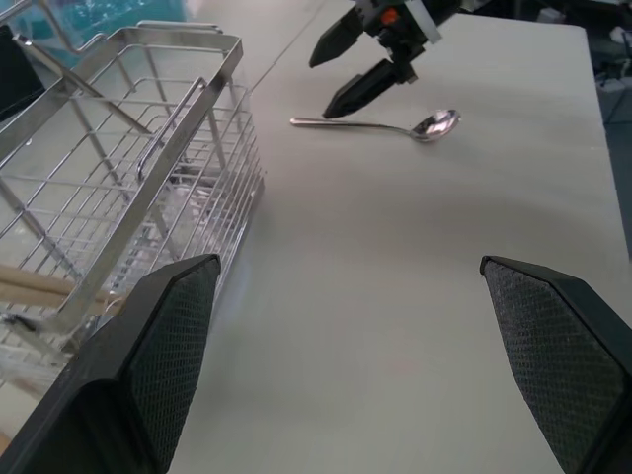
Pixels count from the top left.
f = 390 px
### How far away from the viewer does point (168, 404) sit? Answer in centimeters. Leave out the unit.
6.8

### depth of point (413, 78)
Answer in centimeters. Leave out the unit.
32.4

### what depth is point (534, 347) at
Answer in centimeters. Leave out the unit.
8.0

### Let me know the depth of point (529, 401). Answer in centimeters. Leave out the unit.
8.3

